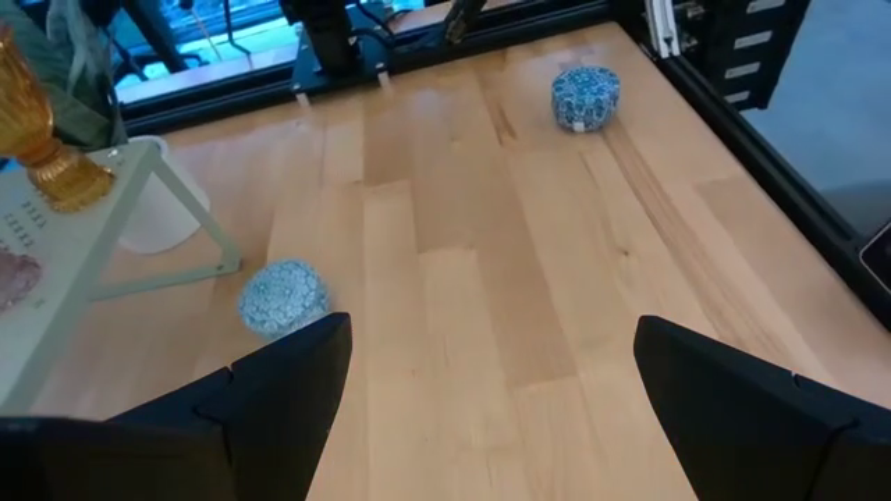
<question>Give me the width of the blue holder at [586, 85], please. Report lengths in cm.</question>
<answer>5.9</answer>
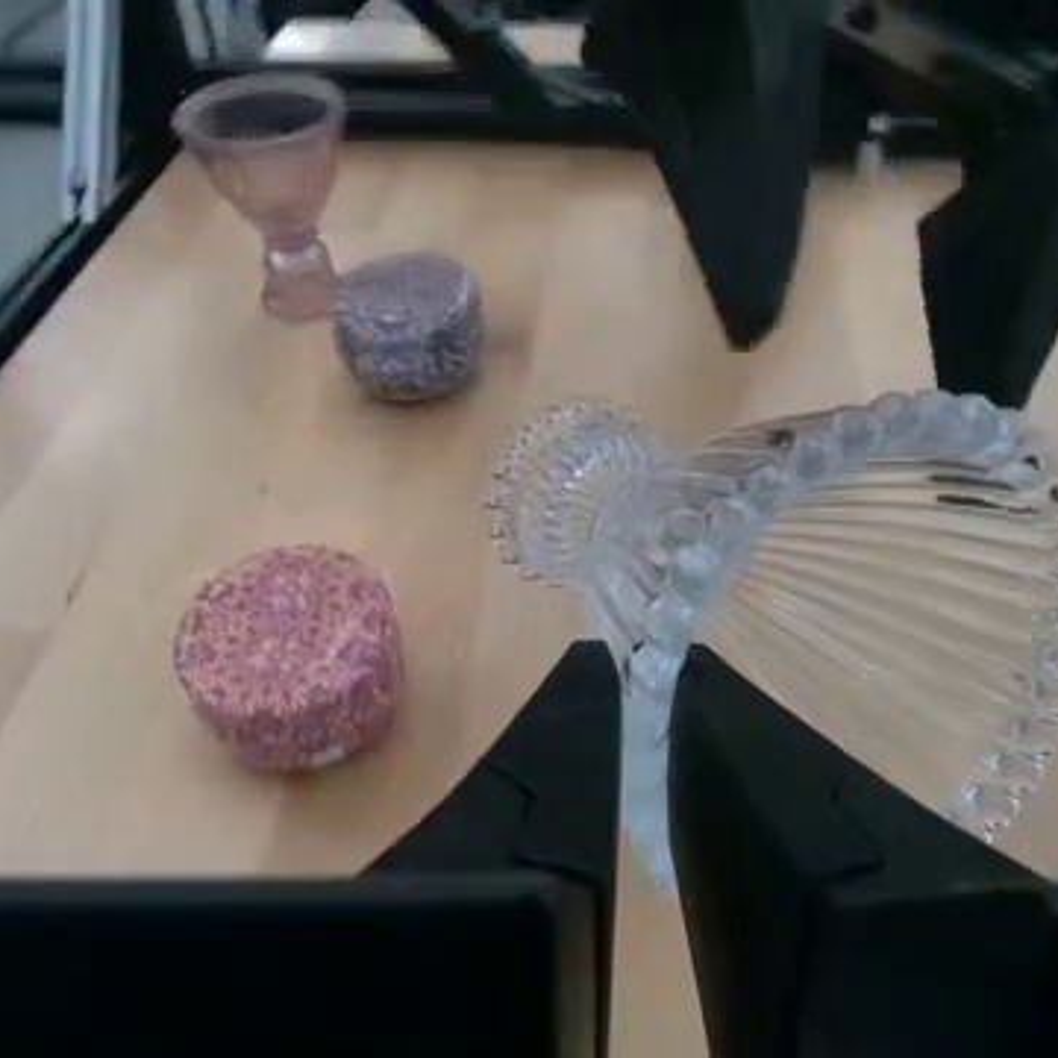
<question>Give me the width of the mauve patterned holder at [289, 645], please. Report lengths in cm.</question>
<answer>5.8</answer>
